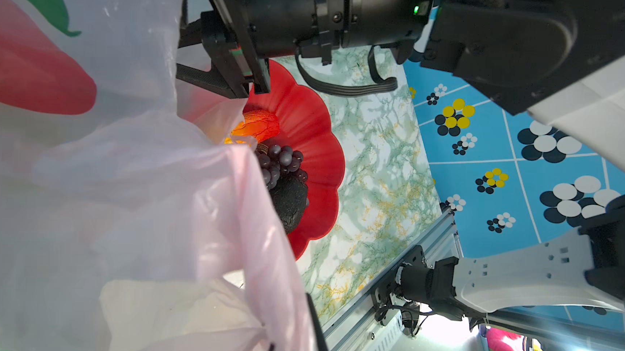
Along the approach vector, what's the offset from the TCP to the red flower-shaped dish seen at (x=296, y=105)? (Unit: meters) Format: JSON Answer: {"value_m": 0.313}
